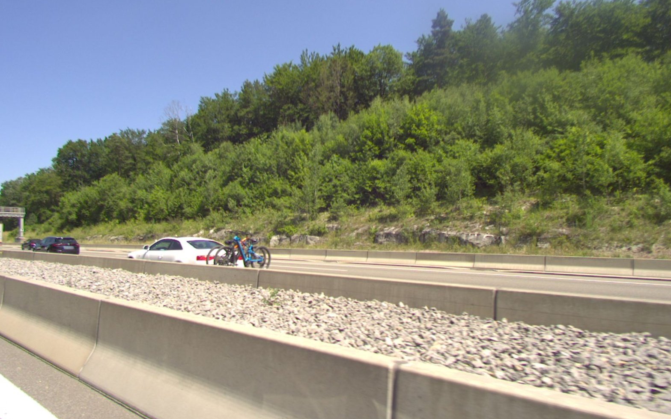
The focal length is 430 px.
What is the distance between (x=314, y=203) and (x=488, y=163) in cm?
1705

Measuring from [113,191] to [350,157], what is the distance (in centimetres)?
4913

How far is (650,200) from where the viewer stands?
86.0 ft

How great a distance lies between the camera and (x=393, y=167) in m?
40.8

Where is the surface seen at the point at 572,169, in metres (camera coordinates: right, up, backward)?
(15.95, 2.58, -30.05)

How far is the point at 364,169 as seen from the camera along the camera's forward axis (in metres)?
41.7

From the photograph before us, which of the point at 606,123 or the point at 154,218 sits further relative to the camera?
the point at 154,218

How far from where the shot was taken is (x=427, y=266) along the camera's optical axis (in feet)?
83.5

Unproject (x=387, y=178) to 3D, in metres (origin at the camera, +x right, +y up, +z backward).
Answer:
(4.72, 2.80, -40.06)

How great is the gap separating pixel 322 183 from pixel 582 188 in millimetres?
22857

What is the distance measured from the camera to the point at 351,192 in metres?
40.9

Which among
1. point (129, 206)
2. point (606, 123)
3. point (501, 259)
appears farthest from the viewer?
point (129, 206)

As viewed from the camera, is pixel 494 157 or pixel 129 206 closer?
pixel 494 157

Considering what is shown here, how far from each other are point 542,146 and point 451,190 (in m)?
7.44

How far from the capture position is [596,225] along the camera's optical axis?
25803 millimetres

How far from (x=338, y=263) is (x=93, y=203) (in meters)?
74.7

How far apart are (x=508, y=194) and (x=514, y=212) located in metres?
1.34

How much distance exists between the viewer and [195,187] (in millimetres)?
58867

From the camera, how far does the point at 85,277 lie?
7.96m

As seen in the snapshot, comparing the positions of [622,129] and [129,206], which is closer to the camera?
[622,129]

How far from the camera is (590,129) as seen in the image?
29253mm

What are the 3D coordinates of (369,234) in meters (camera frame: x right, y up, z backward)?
(2.74, -1.98, -35.06)

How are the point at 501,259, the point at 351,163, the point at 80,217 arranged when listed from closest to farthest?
the point at 501,259 → the point at 351,163 → the point at 80,217
